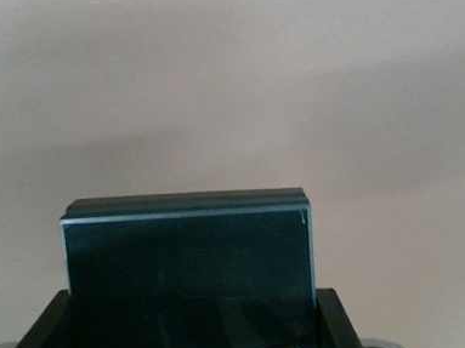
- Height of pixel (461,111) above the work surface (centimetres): 0.0
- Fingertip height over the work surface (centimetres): 14.4
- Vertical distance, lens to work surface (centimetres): 27.9
